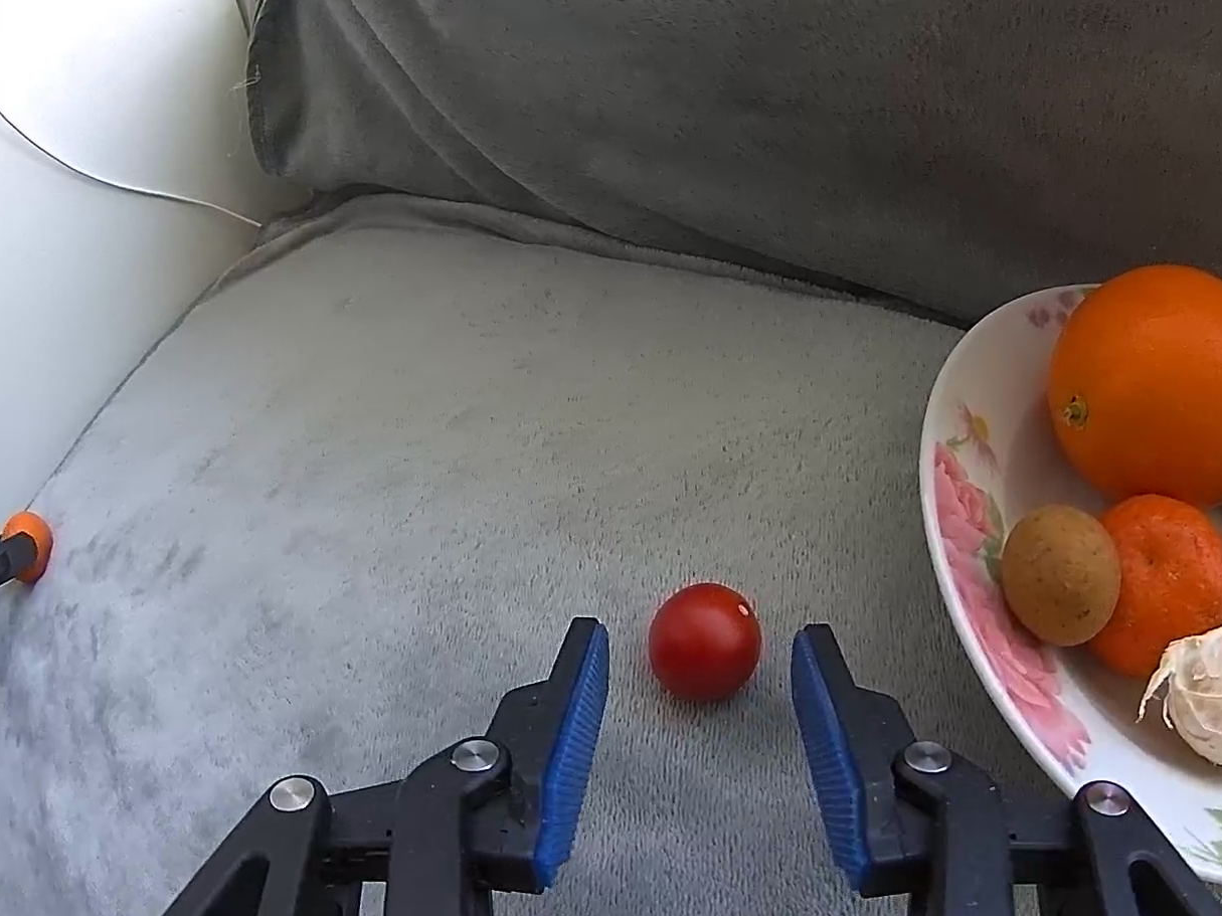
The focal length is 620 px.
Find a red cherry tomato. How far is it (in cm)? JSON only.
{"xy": [702, 639], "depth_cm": 12.3}
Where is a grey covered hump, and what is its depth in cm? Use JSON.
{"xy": [891, 69], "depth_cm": 13.7}
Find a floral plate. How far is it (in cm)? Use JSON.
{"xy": [977, 552], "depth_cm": 12.0}
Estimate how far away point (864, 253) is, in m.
0.200
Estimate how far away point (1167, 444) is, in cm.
11.1
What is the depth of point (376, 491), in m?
0.186
